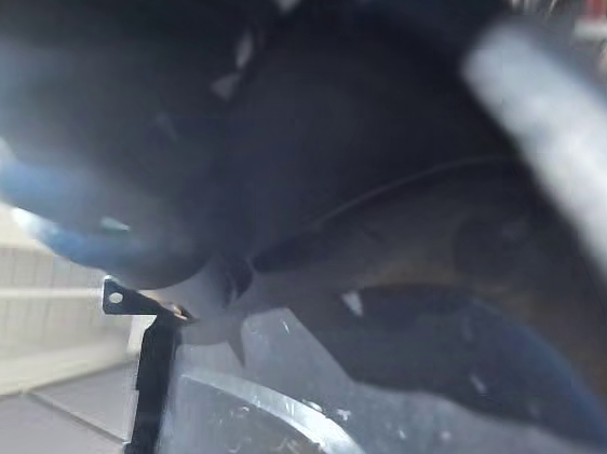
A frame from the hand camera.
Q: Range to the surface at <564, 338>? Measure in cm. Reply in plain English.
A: Close to 5.4 centimeters.
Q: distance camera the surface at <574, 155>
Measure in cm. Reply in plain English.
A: I'd say 8.9 centimeters.
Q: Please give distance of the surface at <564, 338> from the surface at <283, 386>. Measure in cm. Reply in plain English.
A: About 5.1 centimeters.
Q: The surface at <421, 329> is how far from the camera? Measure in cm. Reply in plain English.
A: 5.8 centimeters.
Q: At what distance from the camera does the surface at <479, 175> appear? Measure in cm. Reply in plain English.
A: Somewhere near 6.9 centimeters.
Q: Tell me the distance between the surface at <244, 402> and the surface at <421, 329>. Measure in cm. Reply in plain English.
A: It comes to 4.0 centimeters.
